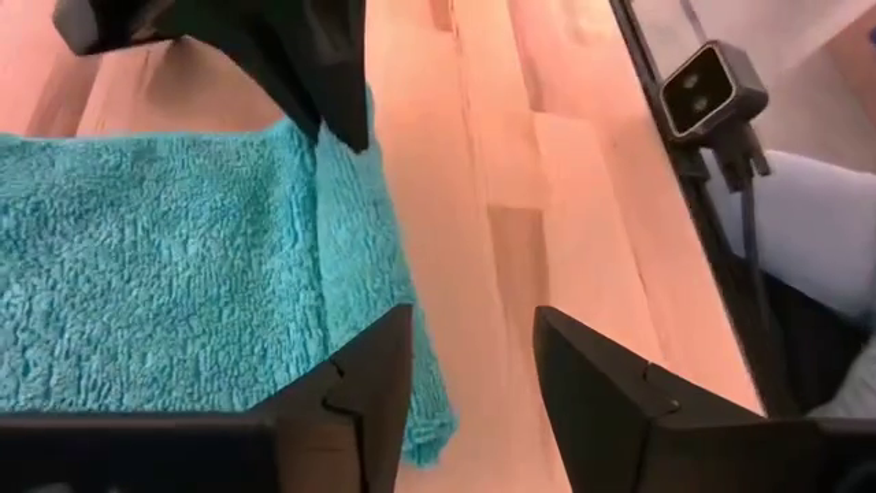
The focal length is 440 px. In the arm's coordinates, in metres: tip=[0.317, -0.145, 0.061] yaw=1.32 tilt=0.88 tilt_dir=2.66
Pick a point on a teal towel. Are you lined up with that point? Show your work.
Teal towel: pixel (201, 255)
Going straight down, the gripper lands at: (416, 388)
Gap right in the image ~ -0.088 m
Gap up in the image ~ 0.045 m
Image right, in the arm's axes = (cos(yaw), sin(yaw)) = (cos(1.32), sin(1.32)) = (0.248, 0.969)
Image up, in the arm's axes = (-sin(yaw), cos(yaw)) = (-0.969, 0.248)
Move = gap right * image right + gap up * image up = -0.088 * (0.248, 0.969) + 0.045 * (-0.969, 0.248) = (-0.065, -0.074) m
Goal = tip + move = (0.317, -0.145) + (-0.065, -0.074) = (0.252, -0.219) m
Length of the move = sqrt((-0.065)**2 + (-0.074)**2) = 0.098 m
Lined up (within 0.02 m)? 0.098 >= 0.02, so no
